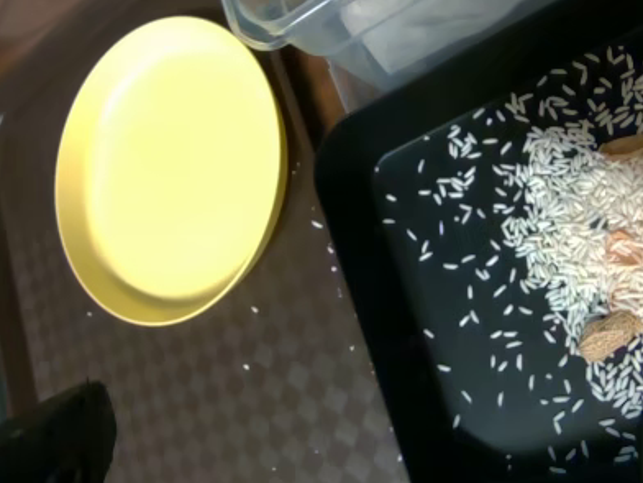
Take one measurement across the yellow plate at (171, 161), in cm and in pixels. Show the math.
Physical span ≈ 18.2 cm
Edges: (169, 18), (169, 322)
Span in the image = 322 - 18 = 304 px
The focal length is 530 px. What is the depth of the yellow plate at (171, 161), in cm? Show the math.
Depth = focal length × physical span / span in the image = 530 × 18.2 / 304 = 31.7 cm
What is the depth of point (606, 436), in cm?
21.8
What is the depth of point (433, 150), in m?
0.258
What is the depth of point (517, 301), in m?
0.237
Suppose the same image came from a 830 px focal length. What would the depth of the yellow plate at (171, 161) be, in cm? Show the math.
Depth = focal length × physical span / span in the image = 830 × 18.2 / 304 = 49.7 cm
